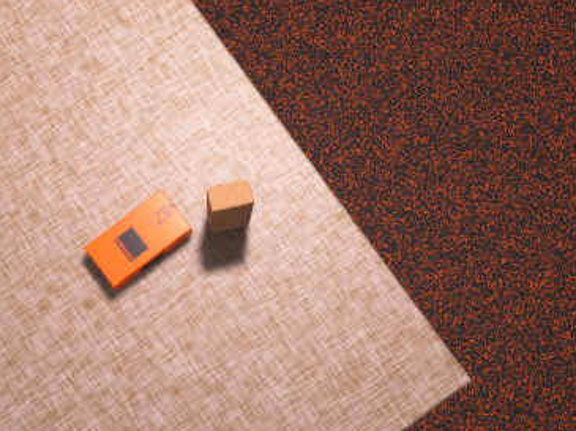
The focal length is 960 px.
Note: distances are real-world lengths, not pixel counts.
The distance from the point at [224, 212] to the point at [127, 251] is 9.4 cm.
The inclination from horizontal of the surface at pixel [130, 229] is 0 deg.
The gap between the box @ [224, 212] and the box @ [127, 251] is 1.5 cm.
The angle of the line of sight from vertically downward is 12 deg.
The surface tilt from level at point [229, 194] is 0 deg.
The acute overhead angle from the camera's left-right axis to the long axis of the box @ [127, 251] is 39 deg.
